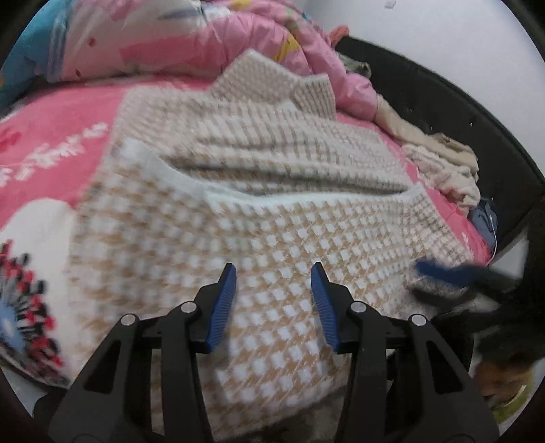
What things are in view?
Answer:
Cream fabric, pink patterned fabric, dark gripper fingers, a dark curved rim.
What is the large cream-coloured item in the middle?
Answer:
It is a crumpled piece of soft fabric, possibly a garment.
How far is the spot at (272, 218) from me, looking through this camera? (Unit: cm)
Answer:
14.9 cm
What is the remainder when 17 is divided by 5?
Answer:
The remainder is 2.
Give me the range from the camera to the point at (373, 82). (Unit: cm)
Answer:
94.0 cm
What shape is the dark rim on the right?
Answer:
The dark rim is curved, like part of a circle.
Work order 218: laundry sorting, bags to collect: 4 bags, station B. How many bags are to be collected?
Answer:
The work order says 4 bags are to be collected.
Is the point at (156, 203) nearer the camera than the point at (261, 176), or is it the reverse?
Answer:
the point at (156, 203)
